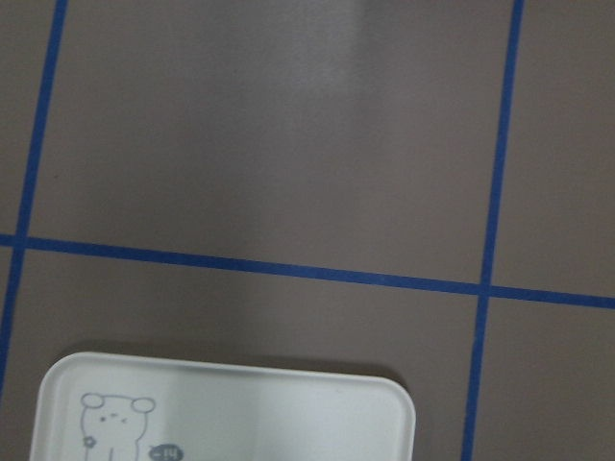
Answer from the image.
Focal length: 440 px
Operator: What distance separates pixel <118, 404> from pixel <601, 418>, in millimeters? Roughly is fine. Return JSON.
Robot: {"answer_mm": 416}
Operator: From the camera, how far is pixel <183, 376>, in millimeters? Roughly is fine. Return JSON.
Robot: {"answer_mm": 367}
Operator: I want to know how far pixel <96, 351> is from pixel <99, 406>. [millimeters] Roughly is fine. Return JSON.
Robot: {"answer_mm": 44}
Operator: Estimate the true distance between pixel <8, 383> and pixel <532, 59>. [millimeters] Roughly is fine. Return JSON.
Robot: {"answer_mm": 537}
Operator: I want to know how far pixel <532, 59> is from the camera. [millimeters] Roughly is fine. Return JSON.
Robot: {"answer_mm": 410}
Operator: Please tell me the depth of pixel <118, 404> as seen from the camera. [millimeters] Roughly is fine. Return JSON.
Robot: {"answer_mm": 360}
